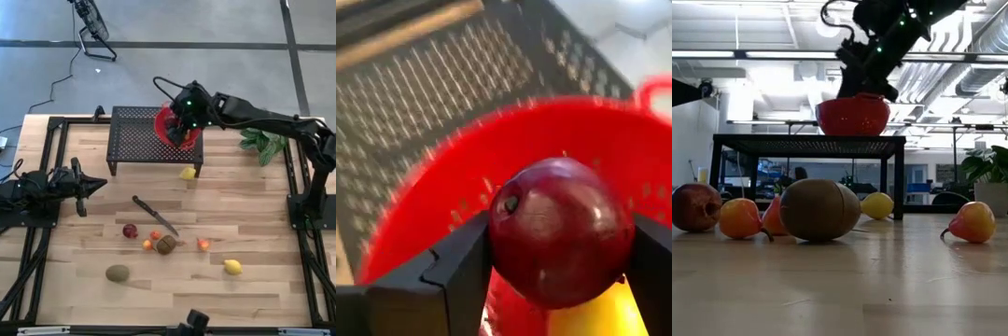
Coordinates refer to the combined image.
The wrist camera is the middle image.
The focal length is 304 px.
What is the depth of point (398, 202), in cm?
11.1
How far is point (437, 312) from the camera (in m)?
0.056
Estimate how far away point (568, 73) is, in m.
0.233
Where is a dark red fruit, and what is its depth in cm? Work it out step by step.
Location: (560, 232)
Opposite edges: (513, 176), (603, 291)
Size in pixels = √((603 - 513)² + (291 - 176)²) = 146 px
Real size ≈ 4.4 cm
Depth = focal length × real size / size in pixels = 304 × 4.4 / 146 = 9.2 cm
